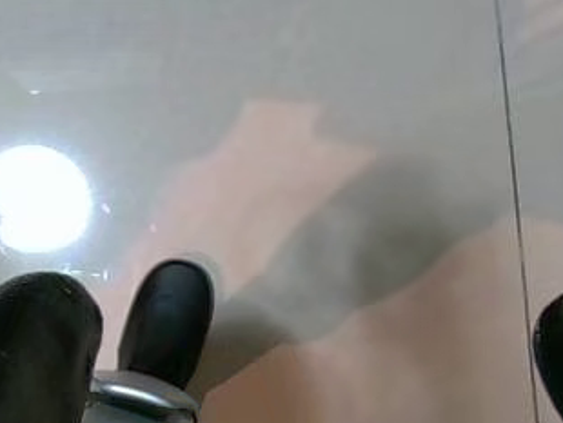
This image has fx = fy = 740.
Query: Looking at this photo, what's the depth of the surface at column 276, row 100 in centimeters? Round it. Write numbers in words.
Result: sixty-two centimetres
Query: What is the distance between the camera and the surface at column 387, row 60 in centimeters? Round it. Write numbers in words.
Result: sixty-three centimetres
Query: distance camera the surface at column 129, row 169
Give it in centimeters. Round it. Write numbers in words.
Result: sixty-one centimetres
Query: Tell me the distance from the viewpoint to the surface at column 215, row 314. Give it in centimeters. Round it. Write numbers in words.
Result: sixty-two centimetres
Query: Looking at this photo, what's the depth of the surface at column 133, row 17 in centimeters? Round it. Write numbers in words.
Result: sixty-one centimetres
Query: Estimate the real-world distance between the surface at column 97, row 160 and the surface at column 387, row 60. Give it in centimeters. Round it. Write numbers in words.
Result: twenty-six centimetres
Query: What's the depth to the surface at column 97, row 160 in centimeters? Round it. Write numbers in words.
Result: sixty-one centimetres
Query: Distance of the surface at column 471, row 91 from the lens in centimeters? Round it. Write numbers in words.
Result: sixty-four centimetres
